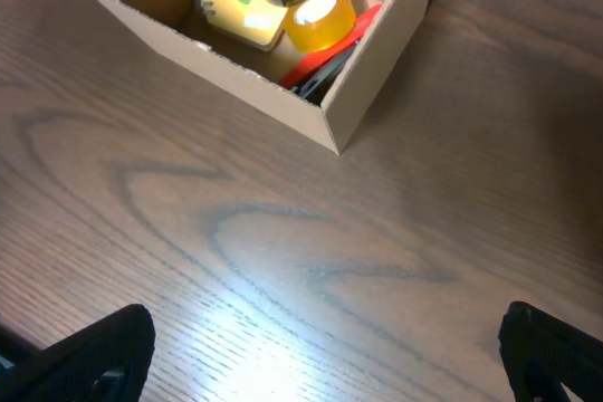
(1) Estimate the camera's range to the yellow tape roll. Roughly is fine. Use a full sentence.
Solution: Measured from the camera, the yellow tape roll is 257 millimeters away.
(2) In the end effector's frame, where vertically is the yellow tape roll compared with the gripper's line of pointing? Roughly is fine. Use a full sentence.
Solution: The up/down offset of the yellow tape roll from the tool axis, in the tool frame, is 82 millimeters up.
